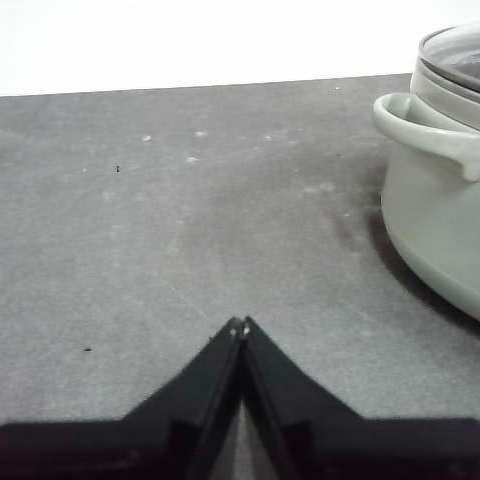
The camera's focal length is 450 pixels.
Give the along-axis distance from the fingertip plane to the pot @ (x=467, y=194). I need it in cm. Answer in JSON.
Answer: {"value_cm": 11.5}
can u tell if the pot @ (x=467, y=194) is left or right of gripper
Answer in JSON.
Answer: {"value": "right"}
